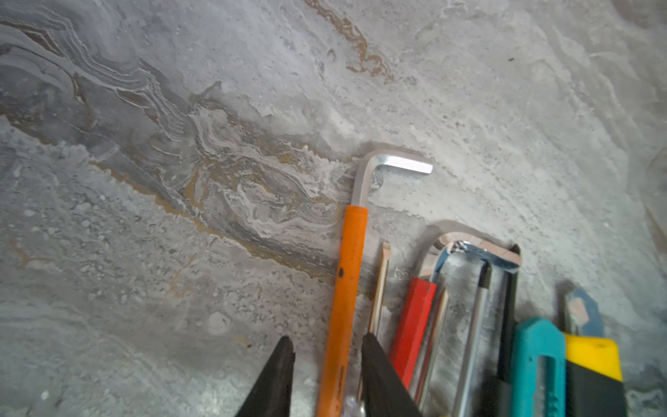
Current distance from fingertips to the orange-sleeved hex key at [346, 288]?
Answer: Around 2.8 cm.
